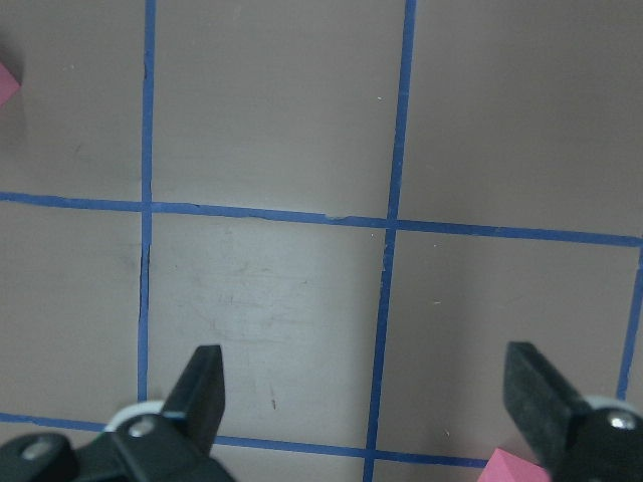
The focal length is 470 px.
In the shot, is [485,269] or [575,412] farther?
[485,269]

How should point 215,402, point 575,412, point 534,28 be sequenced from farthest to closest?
point 534,28
point 215,402
point 575,412

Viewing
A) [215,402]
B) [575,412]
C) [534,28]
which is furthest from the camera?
[534,28]

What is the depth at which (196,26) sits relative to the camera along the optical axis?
1.404ft

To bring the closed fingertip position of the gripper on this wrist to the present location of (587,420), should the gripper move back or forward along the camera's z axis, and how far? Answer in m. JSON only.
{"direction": "back", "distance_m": 0.057}

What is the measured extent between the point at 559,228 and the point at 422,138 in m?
0.15

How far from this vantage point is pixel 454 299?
0.45m

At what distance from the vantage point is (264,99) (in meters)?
0.43

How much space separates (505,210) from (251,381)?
297mm

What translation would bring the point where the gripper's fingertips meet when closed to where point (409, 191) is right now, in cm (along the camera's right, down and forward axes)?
(6.3, -8.4, 27.9)

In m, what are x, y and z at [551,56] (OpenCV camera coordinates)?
(0.197, -0.163, 0.417)

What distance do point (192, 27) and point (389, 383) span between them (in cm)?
38.5

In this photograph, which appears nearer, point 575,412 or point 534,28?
point 575,412

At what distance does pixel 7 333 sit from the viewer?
47.7 cm

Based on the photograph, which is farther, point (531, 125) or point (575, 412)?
point (531, 125)

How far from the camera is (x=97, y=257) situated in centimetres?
46.2

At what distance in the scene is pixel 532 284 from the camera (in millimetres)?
445

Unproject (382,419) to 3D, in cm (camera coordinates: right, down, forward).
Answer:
(5.2, 18.0, 47.0)

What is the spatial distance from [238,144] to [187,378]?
13.60 inches

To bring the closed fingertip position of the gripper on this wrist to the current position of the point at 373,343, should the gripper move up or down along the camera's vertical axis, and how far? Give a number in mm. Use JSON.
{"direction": "down", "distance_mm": 63}

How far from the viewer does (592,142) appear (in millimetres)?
425

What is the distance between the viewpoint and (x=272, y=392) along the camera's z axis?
1.548 ft

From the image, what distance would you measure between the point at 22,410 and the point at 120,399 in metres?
0.11

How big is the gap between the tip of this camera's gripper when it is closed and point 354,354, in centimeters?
31.3

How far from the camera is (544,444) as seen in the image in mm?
115

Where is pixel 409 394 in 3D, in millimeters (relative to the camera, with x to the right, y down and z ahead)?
(79, 153, 465)

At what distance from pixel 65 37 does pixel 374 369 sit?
0.43m
